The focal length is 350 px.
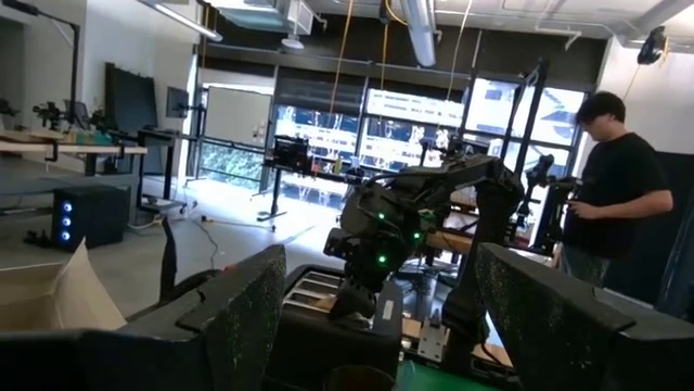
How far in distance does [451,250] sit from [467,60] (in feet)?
10.670

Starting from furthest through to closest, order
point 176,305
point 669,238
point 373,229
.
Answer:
point 669,238 → point 373,229 → point 176,305

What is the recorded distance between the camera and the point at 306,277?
675 millimetres

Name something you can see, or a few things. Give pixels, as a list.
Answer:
- person [613,186]

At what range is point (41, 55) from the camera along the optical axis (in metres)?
3.198

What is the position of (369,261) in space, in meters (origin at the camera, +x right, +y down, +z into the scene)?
(0.027, 0.090, 0.513)

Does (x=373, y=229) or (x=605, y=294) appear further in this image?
(x=373, y=229)

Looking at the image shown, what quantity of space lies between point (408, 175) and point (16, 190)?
121.99 inches

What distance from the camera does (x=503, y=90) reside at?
14.280 feet

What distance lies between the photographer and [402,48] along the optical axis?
464.3 centimetres

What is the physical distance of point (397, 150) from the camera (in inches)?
186.60

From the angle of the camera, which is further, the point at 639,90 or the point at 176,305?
the point at 639,90

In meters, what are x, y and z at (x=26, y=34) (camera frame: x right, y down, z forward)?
(-2.946, -1.497, 3.172)

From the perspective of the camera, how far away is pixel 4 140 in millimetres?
2164

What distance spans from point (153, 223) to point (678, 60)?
600.0 cm

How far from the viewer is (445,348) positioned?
785 mm

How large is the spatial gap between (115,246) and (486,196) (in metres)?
3.345

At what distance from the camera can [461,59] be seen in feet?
14.868
